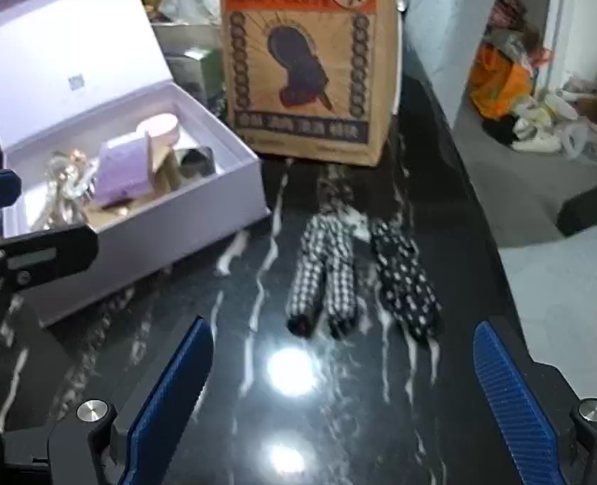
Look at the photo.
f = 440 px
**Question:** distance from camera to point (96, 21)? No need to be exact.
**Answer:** 18 inches.

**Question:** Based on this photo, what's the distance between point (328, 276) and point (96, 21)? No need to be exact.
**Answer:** 17 inches.

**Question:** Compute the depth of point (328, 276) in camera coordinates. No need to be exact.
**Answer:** 12 inches.

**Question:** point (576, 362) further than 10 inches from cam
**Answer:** Yes.

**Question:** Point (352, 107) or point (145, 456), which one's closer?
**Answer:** Point (145, 456).

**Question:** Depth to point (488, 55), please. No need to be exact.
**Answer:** 70 inches.

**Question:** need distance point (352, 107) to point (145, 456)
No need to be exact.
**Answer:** 14 inches.

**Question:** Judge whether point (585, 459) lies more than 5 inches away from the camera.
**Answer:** No.

